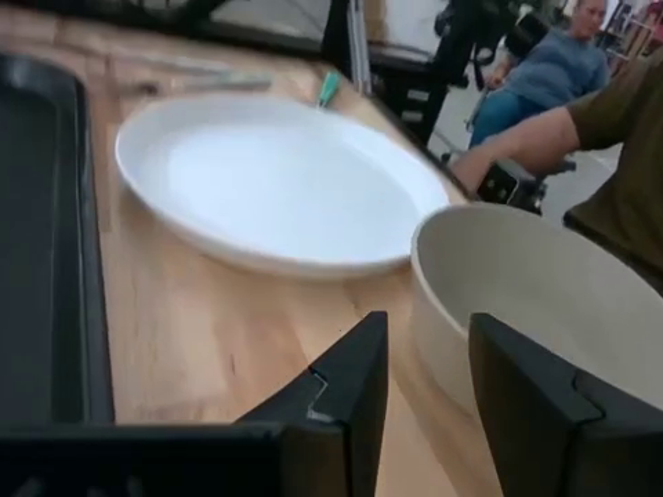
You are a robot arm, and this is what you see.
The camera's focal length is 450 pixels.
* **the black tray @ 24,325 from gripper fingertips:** 22.1 centimetres
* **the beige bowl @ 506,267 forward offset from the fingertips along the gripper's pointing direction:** 21.3 centimetres
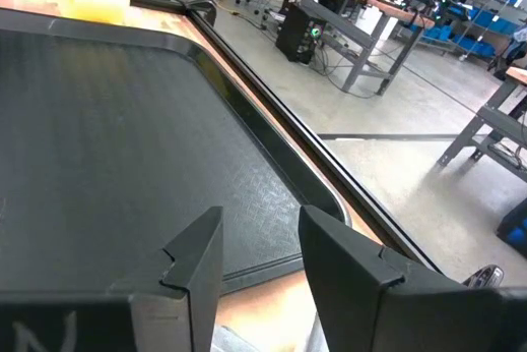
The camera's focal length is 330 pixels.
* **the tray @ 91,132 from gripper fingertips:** 27.1 centimetres
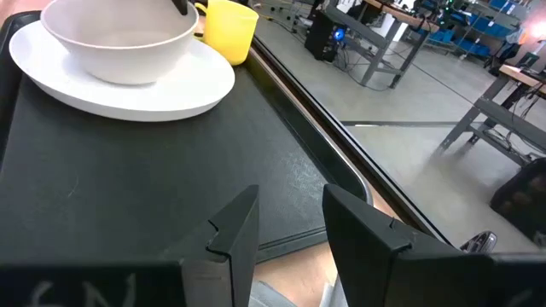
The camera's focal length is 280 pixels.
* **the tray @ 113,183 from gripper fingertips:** 19.9 centimetres
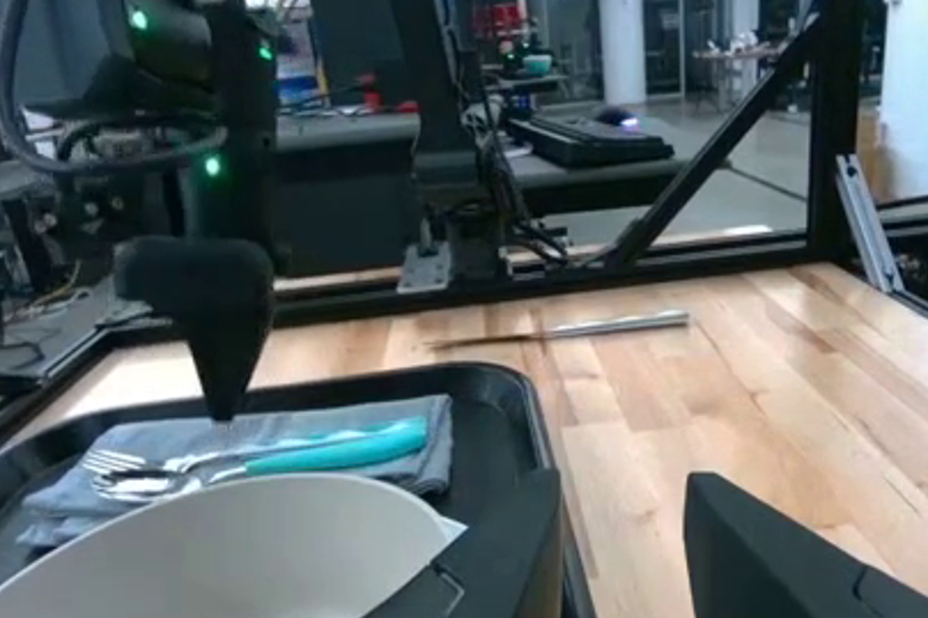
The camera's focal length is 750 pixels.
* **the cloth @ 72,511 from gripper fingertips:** 43.5 centimetres
